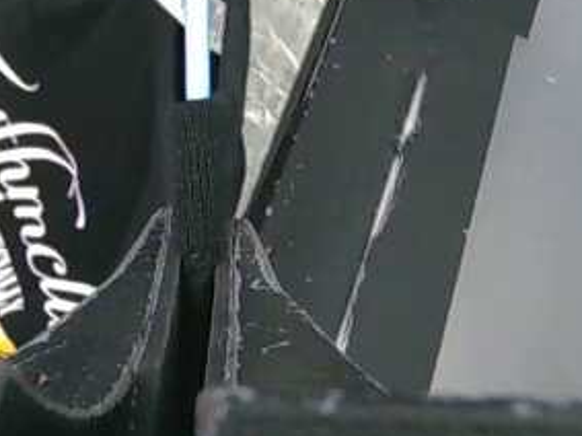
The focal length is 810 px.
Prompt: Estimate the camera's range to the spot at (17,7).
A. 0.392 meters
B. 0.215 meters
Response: A

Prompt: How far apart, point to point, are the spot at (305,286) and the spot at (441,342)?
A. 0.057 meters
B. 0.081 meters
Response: B

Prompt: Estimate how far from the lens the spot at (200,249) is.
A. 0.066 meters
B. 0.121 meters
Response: B

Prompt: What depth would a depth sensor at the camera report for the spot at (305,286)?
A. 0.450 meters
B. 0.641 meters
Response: A

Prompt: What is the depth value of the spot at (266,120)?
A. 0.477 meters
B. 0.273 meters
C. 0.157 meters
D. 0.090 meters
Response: A

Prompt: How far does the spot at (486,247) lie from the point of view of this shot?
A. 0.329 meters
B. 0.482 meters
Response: B

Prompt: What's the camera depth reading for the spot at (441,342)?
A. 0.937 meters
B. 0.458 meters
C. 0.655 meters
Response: B

